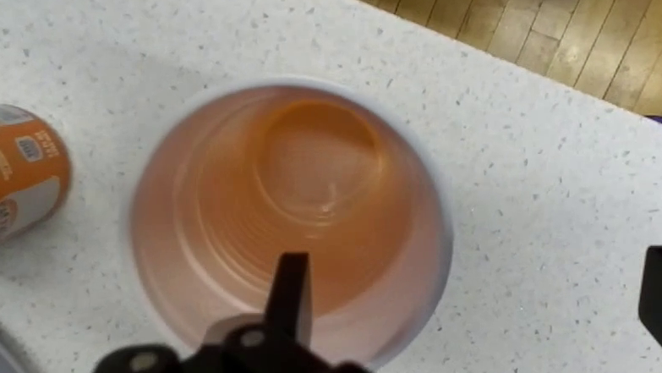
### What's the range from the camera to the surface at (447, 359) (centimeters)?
Around 30.7 cm

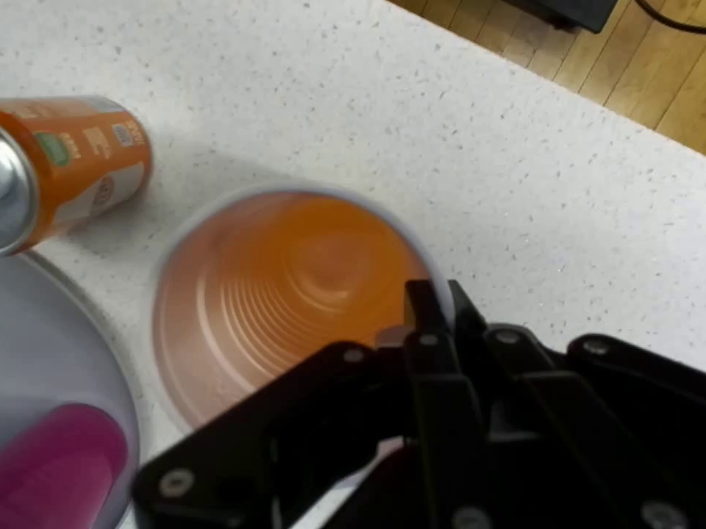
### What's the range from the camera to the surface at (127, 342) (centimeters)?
Around 31.2 cm

